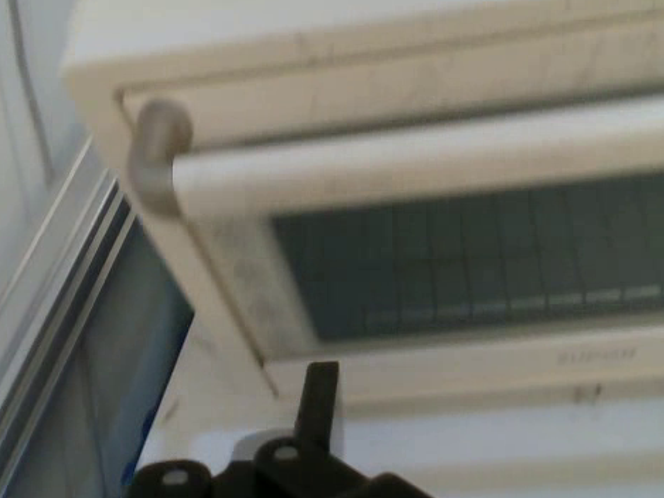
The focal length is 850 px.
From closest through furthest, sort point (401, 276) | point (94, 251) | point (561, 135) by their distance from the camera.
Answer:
1. point (561, 135)
2. point (401, 276)
3. point (94, 251)

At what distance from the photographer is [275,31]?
12.93 inches

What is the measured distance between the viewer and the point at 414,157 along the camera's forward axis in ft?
0.98

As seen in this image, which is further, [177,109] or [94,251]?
[94,251]

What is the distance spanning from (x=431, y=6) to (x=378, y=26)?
2.1cm

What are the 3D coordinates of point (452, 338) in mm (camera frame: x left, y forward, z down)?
(-63, 445, 47)

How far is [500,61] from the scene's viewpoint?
0.33m

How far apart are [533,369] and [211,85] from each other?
0.747ft

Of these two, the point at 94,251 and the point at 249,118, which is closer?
the point at 249,118

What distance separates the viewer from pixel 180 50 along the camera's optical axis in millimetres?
333

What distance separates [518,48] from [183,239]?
0.511ft

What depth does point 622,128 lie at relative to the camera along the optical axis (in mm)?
288

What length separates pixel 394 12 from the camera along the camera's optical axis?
0.32m

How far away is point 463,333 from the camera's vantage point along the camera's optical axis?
0.44 m

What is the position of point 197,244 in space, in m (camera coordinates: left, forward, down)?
(0.058, 0.370, -0.002)

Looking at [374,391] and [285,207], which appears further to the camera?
[374,391]

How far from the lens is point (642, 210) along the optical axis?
359mm

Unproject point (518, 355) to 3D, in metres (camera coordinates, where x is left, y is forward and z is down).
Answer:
(-0.097, 0.443, 0.056)

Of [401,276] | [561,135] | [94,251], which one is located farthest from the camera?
[94,251]

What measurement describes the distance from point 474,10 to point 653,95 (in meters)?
0.08

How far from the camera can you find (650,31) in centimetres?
31.7

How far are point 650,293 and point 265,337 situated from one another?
0.19 meters

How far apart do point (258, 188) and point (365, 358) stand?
0.561 feet
